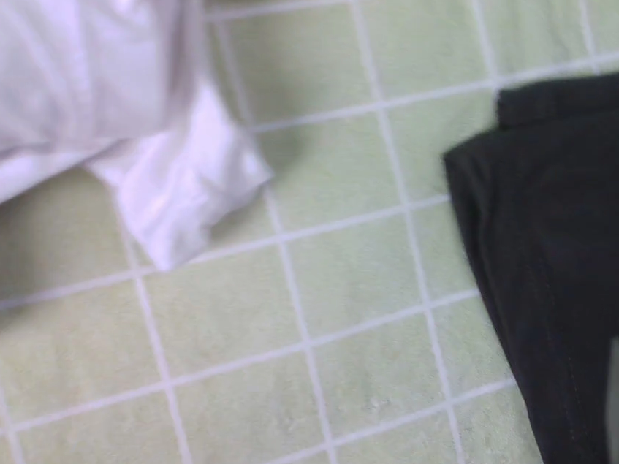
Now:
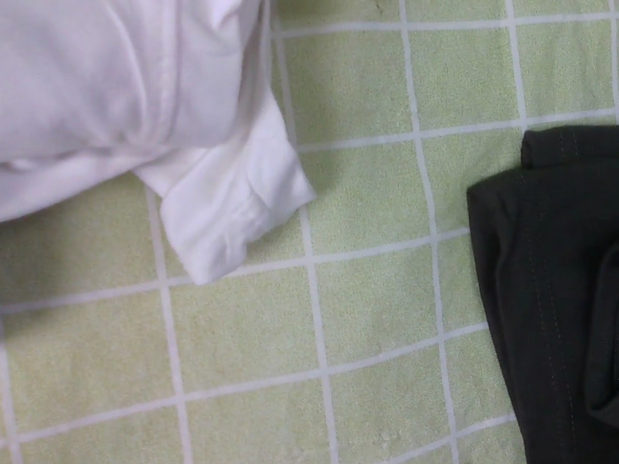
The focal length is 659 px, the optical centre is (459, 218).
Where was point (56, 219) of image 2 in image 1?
[21, 219]
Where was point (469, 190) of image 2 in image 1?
[444, 156]
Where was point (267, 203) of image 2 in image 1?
[219, 186]
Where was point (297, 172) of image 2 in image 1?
[245, 153]
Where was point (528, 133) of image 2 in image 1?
[501, 92]
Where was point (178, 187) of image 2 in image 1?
[130, 178]
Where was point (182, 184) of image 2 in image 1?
[133, 174]
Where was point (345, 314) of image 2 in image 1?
[321, 290]
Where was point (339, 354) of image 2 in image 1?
[319, 327]
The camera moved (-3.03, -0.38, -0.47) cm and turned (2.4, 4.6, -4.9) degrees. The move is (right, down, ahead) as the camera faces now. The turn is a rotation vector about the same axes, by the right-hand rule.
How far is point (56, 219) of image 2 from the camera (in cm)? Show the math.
Same point in image 1: (21, 219)
Lens distortion: small
Without the rotation = (21, 219) rotated by (-2.4, -4.6, 4.9) degrees = (-59, 205)
Disparity in x = -59 - 56 = -115 px
Pixels from centre = -59 - 459 = -518 px
Depth = (focal length * move right - pixels from centre * move ahead) / disparity = (659 * (-3.03) - (-518) * (-0.47)) / (-115) = (-1996.77 - 243.46) / (-115) = -2240.23 / (-115) = 19.5 cm
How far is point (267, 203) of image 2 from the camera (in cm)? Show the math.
Same point in image 1: (219, 186)
Lens distortion: small
Without the rotation = (219, 186) rotated by (-2.4, -4.6, 4.9) degrees = (160, 190)
Disparity in x = 160 - 267 = -107 px
Pixels from centre = 160 - 459 = -299 px
Depth = (focal length * move right - pixels from centre * move ahead) / disparity = (659 * (-3.03) - (-299) * (-0.47)) / (-107) = (-1996.77 - 140.53) / (-107) = -2137.3 / (-107) = 20.0 cm
